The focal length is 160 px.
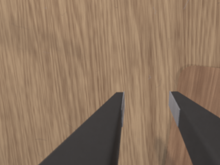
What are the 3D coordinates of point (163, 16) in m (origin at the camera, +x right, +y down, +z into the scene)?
(0.059, -0.072, 0.168)

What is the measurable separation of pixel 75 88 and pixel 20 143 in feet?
0.401

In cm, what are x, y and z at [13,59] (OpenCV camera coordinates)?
(-12.7, -3.1, 23.1)

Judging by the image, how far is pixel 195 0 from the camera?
156 mm

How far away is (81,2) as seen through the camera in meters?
0.192

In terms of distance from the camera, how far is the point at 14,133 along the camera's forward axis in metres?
0.249

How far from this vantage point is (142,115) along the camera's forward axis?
0.624ft

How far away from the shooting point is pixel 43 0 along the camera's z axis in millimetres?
206

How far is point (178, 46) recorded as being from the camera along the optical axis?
0.549 feet

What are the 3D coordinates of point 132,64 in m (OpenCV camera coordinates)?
(0.027, -0.021, 0.185)

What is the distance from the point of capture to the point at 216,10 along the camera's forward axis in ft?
0.498

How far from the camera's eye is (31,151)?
0.803 feet

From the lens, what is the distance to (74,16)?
0.197m
